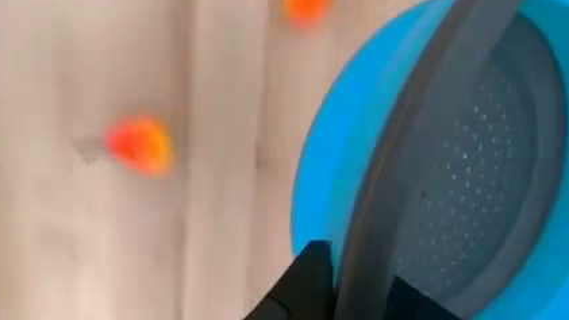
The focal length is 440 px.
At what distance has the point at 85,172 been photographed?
25.7cm

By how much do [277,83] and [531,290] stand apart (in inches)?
7.88

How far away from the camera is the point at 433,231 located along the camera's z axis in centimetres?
14.5

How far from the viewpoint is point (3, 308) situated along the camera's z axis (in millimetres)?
250

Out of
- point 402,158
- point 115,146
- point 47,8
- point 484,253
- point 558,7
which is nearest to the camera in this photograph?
point 402,158

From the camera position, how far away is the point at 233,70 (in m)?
0.286

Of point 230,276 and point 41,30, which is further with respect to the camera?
point 230,276

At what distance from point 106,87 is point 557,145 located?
226 millimetres

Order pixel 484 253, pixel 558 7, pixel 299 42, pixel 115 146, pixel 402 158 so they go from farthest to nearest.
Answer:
pixel 299 42, pixel 115 146, pixel 484 253, pixel 558 7, pixel 402 158

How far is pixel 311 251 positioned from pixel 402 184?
36mm

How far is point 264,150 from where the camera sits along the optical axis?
30.7 centimetres

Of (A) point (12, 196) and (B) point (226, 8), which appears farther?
(B) point (226, 8)

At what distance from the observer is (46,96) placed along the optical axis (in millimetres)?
241

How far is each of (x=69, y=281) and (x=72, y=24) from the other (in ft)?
0.490

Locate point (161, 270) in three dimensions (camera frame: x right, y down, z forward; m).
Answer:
(-0.082, 0.074, 0.289)

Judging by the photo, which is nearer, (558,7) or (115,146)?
(558,7)

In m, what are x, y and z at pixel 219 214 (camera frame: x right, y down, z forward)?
(-0.044, 0.038, 0.301)

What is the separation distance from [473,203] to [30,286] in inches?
9.72

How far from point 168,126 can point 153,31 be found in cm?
5.6

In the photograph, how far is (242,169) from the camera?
30.2 centimetres

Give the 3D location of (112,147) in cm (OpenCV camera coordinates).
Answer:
(-10.1, -0.7, 26.1)

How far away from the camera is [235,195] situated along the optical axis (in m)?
0.304

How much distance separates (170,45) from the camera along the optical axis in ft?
0.873
